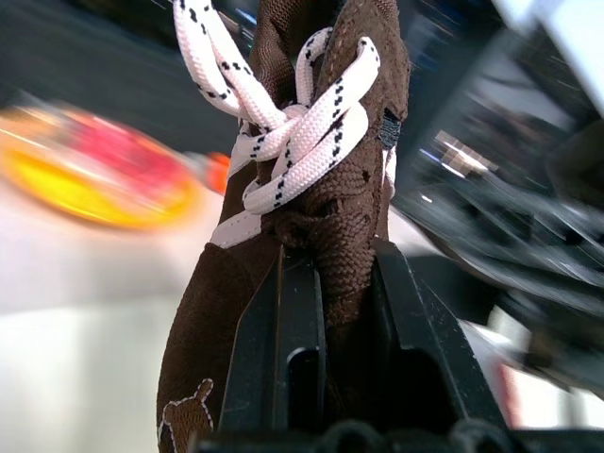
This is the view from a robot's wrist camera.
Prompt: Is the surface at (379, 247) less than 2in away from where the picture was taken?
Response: No.

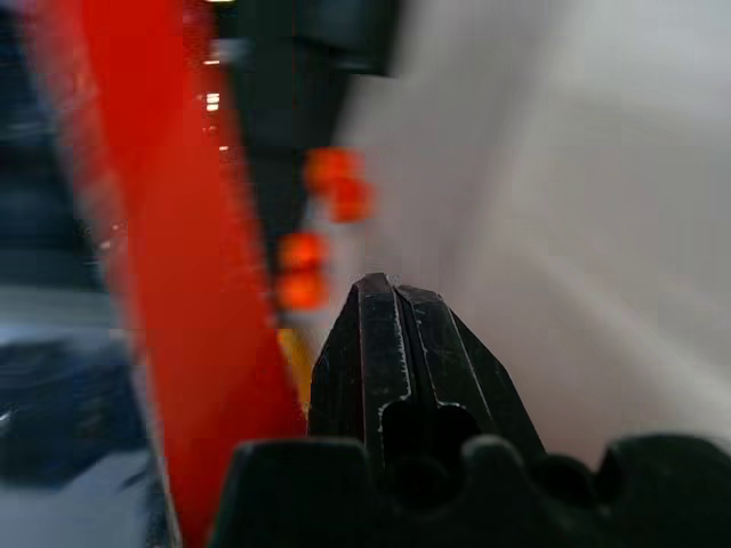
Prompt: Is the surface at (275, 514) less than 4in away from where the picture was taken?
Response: Yes.

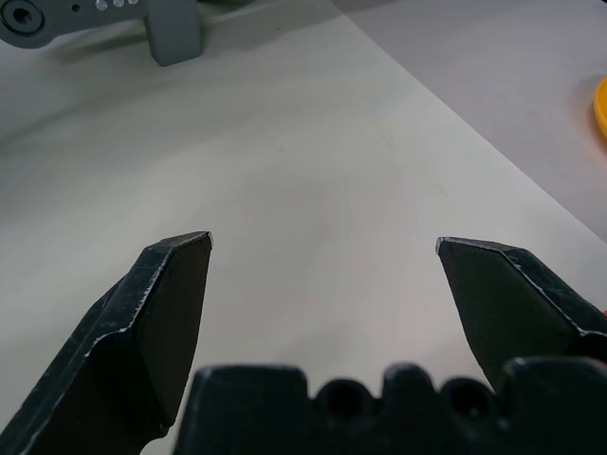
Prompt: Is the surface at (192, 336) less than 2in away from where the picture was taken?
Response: No.

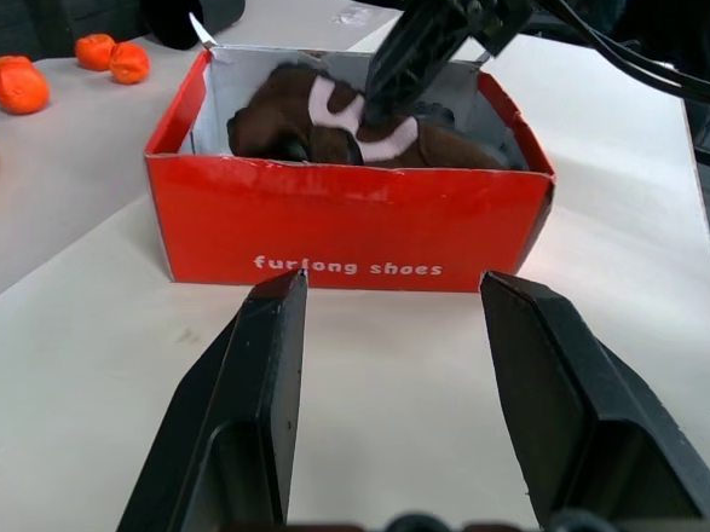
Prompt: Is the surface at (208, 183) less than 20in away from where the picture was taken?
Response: Yes.

